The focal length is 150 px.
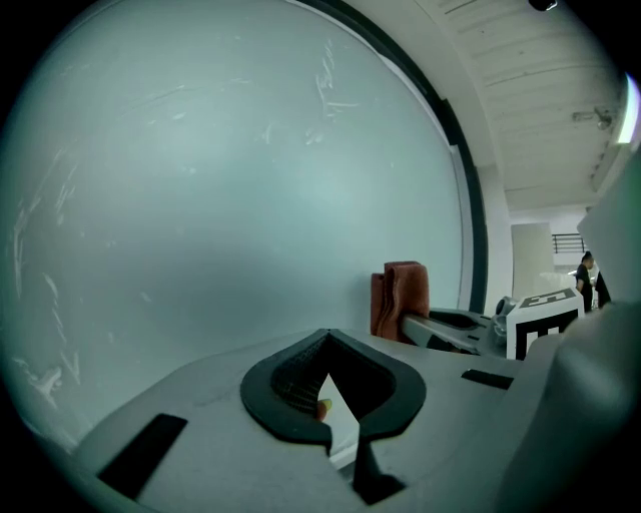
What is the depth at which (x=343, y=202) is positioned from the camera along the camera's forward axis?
17.0 centimetres

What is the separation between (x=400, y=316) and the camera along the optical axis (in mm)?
171

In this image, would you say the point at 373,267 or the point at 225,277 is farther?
the point at 373,267

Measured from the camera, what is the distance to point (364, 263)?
18.9 centimetres

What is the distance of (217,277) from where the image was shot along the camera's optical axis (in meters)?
0.104

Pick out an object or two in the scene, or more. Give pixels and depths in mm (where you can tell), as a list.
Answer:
- cloth (401, 296): 168 mm
- person (586, 279)

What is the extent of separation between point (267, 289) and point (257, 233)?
48 millimetres

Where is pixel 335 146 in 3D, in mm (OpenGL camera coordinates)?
(15, 137, -165)

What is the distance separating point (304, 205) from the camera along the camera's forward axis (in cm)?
14.4

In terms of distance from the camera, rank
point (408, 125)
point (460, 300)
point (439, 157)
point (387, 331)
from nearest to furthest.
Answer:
point (387, 331), point (408, 125), point (439, 157), point (460, 300)

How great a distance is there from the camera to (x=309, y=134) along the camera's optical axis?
0.479 feet

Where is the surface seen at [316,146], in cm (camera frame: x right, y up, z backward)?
(-0.7, 12.5, -15.1)

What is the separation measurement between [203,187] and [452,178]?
90.2 cm

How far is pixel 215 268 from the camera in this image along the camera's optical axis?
103 millimetres

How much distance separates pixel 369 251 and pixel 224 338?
0.184 metres

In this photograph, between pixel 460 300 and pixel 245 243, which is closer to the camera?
pixel 245 243

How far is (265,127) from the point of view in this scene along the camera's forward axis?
0.120 m

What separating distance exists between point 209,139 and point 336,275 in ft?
0.592
